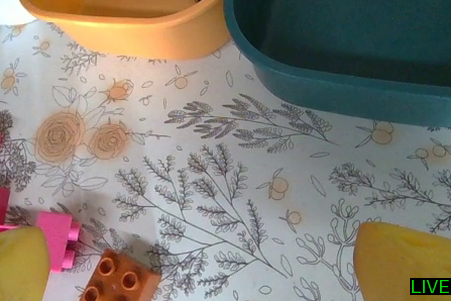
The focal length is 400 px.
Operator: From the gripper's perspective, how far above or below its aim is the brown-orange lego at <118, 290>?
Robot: 11.3cm down
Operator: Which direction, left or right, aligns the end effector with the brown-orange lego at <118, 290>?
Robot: left
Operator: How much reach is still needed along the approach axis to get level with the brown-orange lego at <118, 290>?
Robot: 7.7cm
